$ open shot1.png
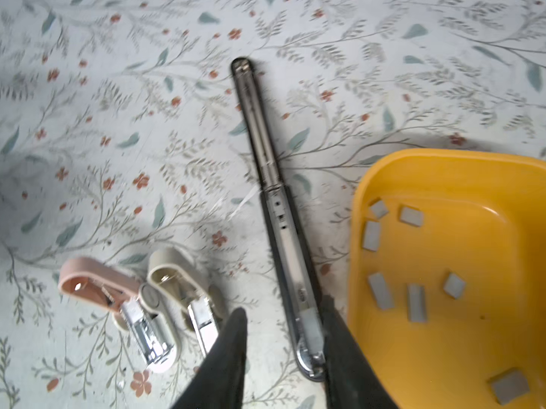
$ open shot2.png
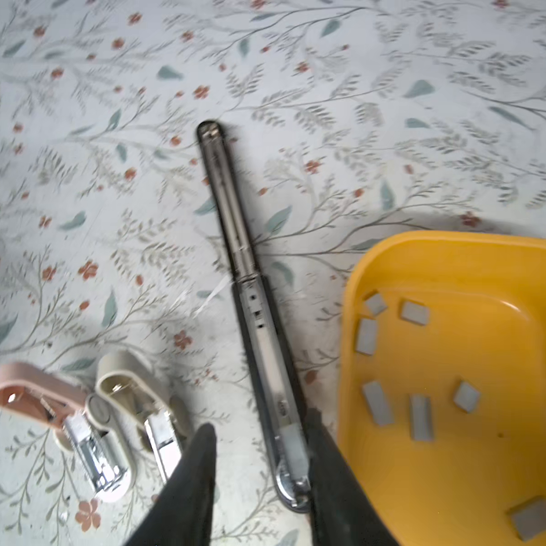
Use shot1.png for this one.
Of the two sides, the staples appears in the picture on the right.
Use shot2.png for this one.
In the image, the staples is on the right.
